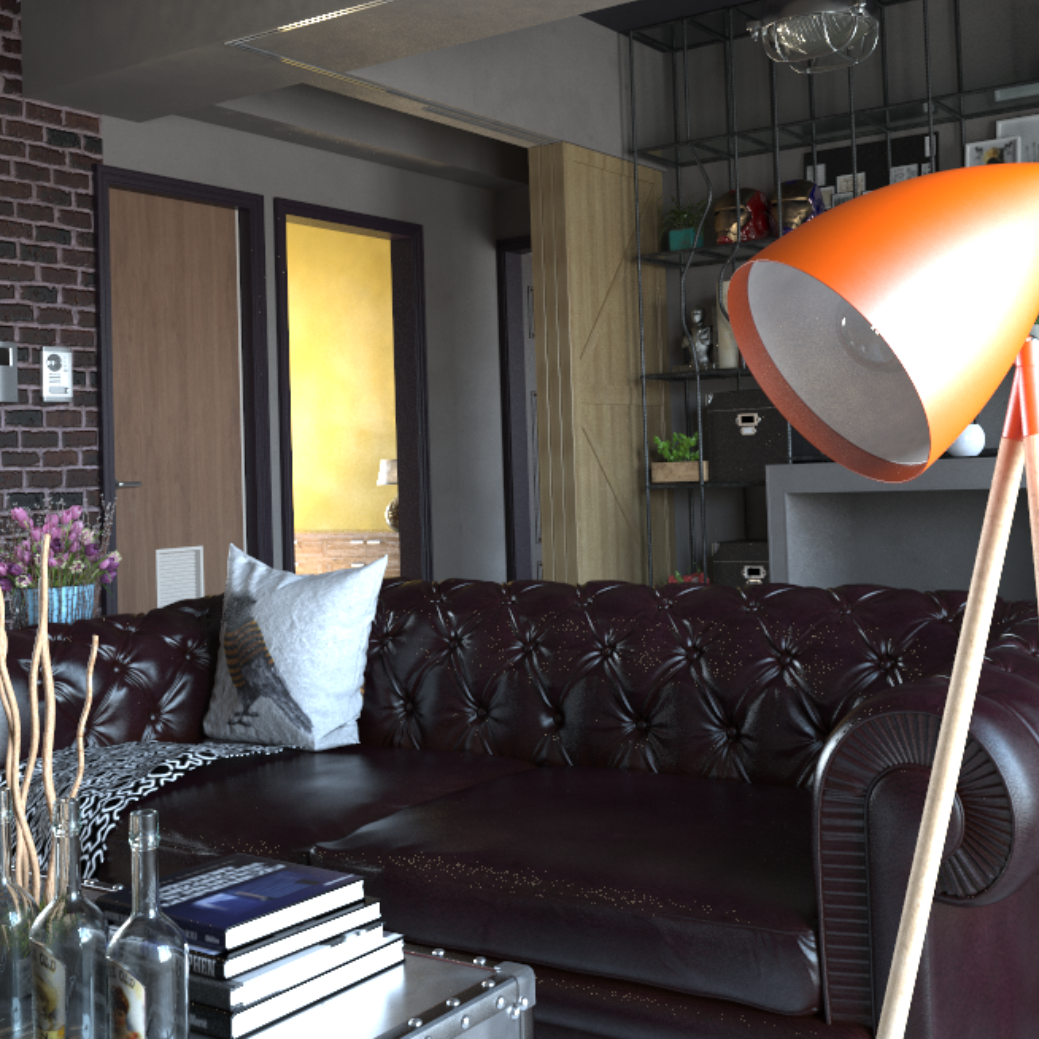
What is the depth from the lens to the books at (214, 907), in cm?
183.4
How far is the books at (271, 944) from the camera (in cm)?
183.3
